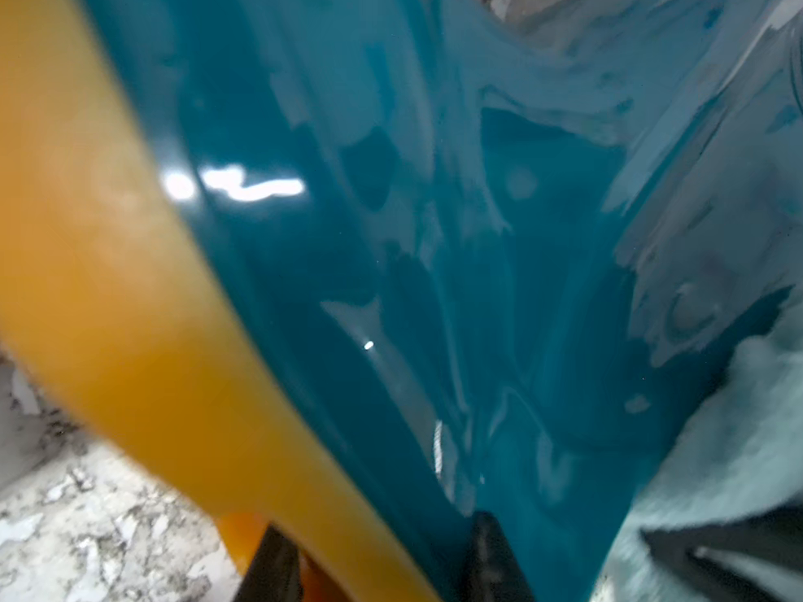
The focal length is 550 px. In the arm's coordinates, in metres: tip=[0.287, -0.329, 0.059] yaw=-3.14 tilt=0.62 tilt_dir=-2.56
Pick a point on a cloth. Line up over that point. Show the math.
Cloth: pixel (758, 425)
Spot straight below the gripper: (366, 536)
Offset right in the picture ≈ 0.109 m
Offset up in the picture ≈ -0.004 m
Picture right, in the arm's axes = (cos(yaw), sin(yaw)) = (cos(-3.14), sin(-3.14)) = (-1.000, -0.002)
Picture up, in the arm's axes = (-sin(yaw), cos(yaw)) = (0.002, -1.000)
Move = offset right × picture right + offset up × picture up = 0.109 × (-1.000, -0.002) + (-0.004) × (0.002, -1.000) = (-0.109, 0.004) m
Goal = tip + move = (0.287, -0.329) + (-0.109, 0.004) = (0.178, -0.325) m
Length of the move = √((-0.109)² + 0.004²) = 0.109 m
Lined up before the move (within 0.02 m)? 0.109 ≥ 0.02, so no
